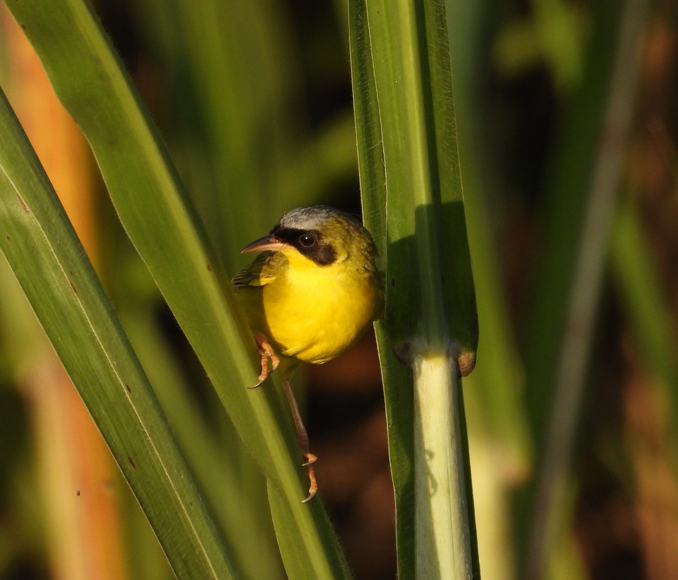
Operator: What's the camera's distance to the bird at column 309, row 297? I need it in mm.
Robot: 360 mm.
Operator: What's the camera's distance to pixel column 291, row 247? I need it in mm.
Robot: 365 mm.
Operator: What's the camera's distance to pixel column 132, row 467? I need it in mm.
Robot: 250 mm.
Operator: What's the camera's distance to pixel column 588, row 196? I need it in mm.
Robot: 345 mm.
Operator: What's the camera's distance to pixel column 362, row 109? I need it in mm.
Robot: 287 mm.
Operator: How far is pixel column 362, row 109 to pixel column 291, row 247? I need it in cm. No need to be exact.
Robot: 9 cm.
